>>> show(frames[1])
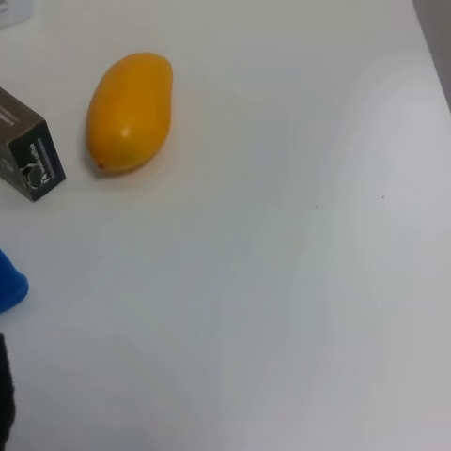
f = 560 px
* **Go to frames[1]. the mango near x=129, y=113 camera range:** 439 mm
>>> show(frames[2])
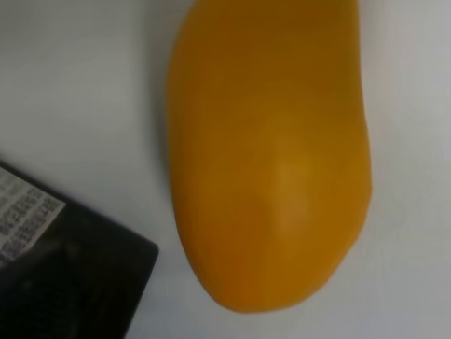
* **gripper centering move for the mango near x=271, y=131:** 11 mm to the left and 17 mm up
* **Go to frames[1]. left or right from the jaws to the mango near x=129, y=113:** left
